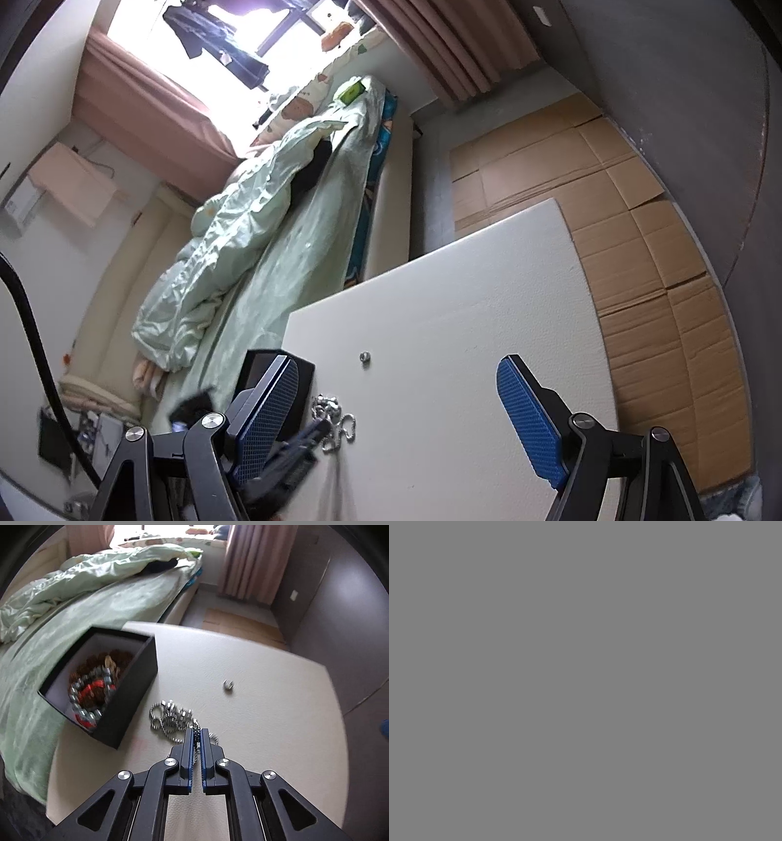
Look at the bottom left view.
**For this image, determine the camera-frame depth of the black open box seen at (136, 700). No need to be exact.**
About 15 cm.

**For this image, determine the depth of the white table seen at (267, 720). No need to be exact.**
About 17 cm.

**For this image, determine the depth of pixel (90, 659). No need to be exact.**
About 16 cm.

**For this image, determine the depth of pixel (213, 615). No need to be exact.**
About 107 cm.

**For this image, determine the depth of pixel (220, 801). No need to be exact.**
About 12 cm.

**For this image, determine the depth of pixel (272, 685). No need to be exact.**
About 20 cm.

